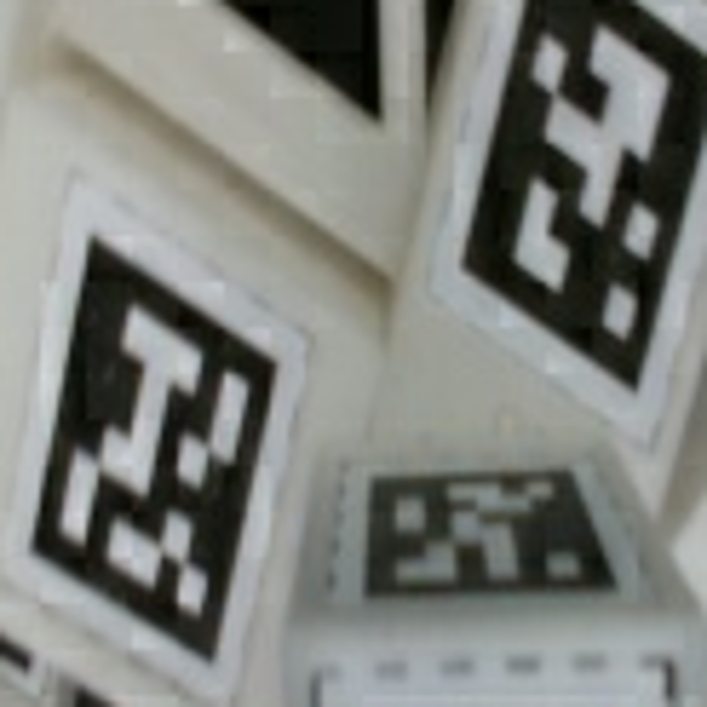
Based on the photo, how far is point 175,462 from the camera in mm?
124

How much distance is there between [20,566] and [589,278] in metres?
0.08

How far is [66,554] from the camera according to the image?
0.411 ft

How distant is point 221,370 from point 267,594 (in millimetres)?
19

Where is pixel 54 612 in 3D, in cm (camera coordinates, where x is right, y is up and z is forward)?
(-4.0, -2.0, 12.6)

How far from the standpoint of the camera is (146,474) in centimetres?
12.4

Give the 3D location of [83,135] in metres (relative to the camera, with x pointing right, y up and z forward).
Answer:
(-0.034, 0.016, 0.120)

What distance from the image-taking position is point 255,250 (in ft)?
0.40

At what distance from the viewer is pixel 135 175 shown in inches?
4.74

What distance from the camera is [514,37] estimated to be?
0.12 m

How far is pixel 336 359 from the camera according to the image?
122 millimetres

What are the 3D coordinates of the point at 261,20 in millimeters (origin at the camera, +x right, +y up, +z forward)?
(-18, 38, 187)

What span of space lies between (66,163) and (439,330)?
0.05 m

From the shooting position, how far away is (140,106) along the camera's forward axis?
0.13m

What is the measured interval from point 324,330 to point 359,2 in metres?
0.07

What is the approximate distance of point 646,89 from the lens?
0.12m

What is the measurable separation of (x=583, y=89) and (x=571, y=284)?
0.047 ft

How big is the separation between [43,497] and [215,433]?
2.3 cm
